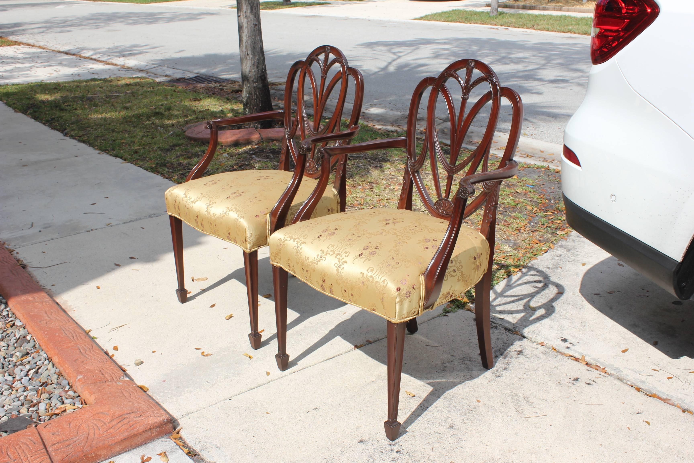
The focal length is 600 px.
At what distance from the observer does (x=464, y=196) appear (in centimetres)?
205

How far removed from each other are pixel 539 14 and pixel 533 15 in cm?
101

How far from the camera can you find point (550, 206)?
4.33m

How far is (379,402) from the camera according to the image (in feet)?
7.81

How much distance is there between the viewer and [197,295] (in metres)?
3.24

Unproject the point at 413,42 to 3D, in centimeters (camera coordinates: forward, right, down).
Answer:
(1281, 142, -401)

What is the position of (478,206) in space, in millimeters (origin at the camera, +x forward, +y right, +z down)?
(2535, 551, -107)

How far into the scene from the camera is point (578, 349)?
2.70 m

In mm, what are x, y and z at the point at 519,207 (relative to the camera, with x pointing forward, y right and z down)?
(4301, 1234, -170)

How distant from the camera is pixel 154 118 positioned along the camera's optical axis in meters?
6.74

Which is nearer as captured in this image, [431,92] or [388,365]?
[388,365]

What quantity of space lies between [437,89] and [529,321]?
120 centimetres

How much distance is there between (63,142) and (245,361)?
4.23 meters

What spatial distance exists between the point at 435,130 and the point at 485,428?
131 cm

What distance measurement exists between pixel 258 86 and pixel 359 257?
431cm

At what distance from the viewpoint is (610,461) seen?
2.05 metres

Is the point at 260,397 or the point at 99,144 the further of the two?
the point at 99,144

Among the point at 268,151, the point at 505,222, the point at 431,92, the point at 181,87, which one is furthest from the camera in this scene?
the point at 181,87

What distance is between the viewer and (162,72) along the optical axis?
988 cm

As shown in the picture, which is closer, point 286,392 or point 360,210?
point 286,392

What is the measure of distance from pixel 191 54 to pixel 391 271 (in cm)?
1077

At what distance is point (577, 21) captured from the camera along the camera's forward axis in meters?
15.5

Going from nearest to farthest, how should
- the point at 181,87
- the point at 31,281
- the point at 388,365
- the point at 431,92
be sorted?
the point at 388,365 < the point at 431,92 < the point at 31,281 < the point at 181,87
